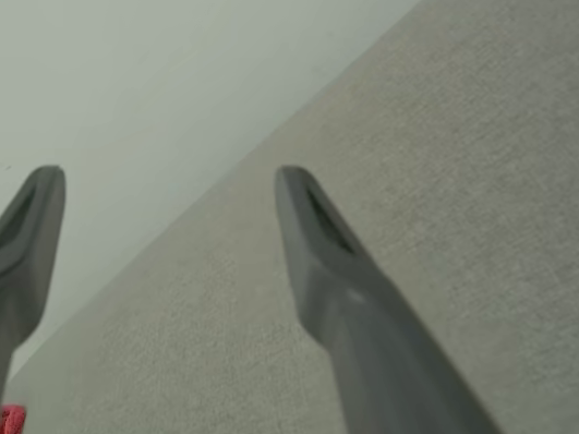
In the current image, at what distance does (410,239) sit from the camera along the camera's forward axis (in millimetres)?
276

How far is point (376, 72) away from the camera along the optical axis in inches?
15.26

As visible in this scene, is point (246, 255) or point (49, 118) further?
point (49, 118)

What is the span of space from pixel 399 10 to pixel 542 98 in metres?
0.344

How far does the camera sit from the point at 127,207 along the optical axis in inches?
28.41

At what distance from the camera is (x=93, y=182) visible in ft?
2.266

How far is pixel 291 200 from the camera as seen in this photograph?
0.097 meters

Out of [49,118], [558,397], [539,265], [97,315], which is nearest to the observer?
[558,397]

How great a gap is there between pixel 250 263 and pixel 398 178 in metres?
0.120

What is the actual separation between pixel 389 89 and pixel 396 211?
0.345ft

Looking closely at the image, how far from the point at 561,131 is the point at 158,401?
0.281 meters

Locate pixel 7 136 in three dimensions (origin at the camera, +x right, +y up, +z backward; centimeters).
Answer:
(-36.6, 10.2, -63.3)

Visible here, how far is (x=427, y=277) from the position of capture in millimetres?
257

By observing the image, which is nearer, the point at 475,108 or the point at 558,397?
the point at 558,397

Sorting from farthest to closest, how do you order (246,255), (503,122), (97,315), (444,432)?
(97,315), (246,255), (503,122), (444,432)

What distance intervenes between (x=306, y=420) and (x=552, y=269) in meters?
0.124

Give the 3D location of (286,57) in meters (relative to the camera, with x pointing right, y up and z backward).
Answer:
(-0.003, 0.178, -0.592)

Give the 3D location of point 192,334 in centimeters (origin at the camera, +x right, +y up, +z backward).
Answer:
(-6.8, -8.1, -37.6)

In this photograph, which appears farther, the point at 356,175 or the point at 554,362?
the point at 356,175

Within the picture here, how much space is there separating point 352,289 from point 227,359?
266 millimetres

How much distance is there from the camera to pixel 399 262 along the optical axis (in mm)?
274

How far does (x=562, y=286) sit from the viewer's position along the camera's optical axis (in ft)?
0.705

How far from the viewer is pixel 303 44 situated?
0.584 meters
